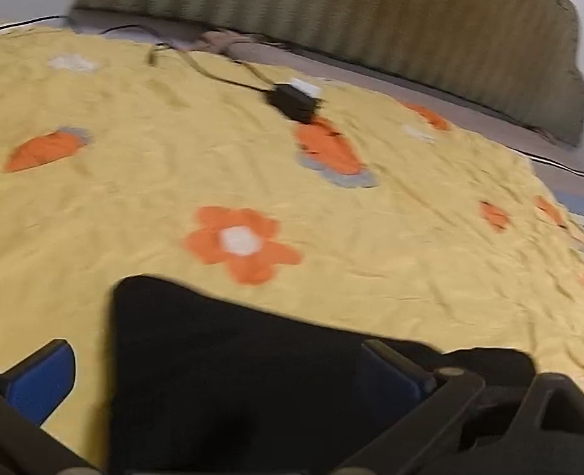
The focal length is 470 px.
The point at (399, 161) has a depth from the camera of 66.4 cm.
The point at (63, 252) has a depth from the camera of 29.2 cm.
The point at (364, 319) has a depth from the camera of 36.3 cm.
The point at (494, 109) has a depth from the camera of 160.4 cm.
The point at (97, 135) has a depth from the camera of 42.9 cm.
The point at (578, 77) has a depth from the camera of 168.0 cm.
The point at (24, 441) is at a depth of 6.4 cm.
